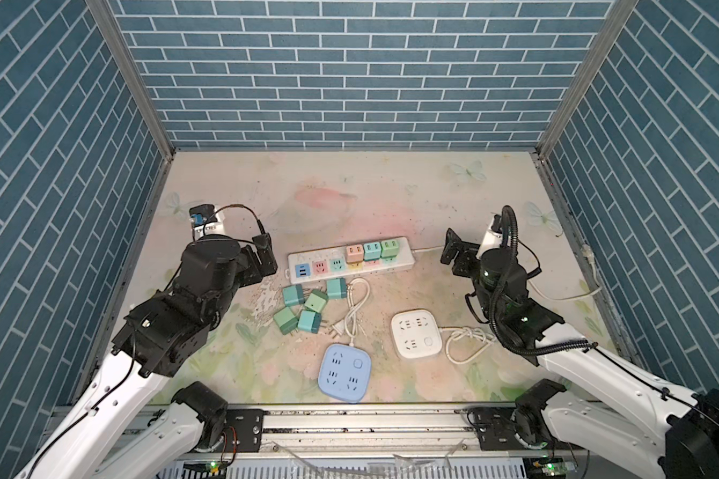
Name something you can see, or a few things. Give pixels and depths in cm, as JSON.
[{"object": "blue square power socket", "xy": [345, 369], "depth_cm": 80.1}]
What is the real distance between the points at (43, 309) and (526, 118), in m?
1.281
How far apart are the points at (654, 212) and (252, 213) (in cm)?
83.5
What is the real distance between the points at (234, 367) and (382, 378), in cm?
30.9
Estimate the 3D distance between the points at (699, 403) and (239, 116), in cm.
111.8
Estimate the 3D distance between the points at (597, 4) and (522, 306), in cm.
75.0
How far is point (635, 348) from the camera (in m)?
0.901
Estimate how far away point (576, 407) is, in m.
0.613
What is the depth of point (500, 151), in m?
1.266
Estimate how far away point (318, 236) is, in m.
1.046
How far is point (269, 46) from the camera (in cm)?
100.2
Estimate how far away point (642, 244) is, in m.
0.875
